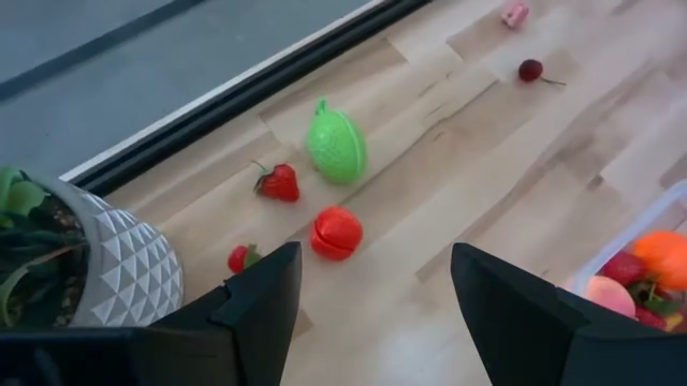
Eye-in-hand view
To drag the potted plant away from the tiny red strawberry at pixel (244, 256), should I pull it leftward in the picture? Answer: yes
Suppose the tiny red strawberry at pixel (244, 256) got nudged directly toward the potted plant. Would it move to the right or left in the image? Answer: left
